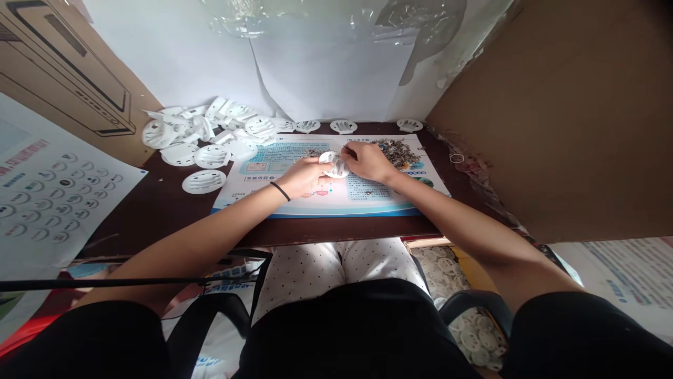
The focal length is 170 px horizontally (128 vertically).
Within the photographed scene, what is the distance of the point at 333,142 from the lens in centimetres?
40.4

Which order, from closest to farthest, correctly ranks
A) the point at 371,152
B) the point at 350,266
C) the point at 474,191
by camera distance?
the point at 371,152, the point at 474,191, the point at 350,266

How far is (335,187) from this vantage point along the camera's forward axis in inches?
12.61

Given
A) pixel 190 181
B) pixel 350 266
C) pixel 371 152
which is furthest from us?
pixel 350 266

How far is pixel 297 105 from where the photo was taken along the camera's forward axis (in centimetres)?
38.4

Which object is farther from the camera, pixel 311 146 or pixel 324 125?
pixel 324 125

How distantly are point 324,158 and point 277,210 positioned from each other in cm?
14.6

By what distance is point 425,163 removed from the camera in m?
0.370

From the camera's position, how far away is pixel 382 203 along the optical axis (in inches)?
11.58

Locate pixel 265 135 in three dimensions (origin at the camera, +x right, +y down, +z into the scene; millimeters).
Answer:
(-155, -162, 369)

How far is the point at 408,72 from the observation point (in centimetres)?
35.3

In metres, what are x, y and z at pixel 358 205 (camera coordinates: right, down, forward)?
(0.039, 0.033, 0.289)

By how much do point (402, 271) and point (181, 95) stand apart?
0.992 m

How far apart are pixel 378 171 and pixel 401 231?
136mm

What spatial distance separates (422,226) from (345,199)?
0.144 meters

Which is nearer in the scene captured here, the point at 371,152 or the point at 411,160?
the point at 371,152

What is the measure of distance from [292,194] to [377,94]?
37.2cm

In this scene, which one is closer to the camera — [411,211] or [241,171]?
[411,211]

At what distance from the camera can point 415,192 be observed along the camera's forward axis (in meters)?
0.255

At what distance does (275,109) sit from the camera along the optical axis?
404 mm

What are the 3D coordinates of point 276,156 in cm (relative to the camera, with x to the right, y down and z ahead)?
(-12.9, -9.9, 36.4)

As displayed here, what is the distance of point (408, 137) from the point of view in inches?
16.48

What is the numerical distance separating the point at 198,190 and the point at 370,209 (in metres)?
0.299
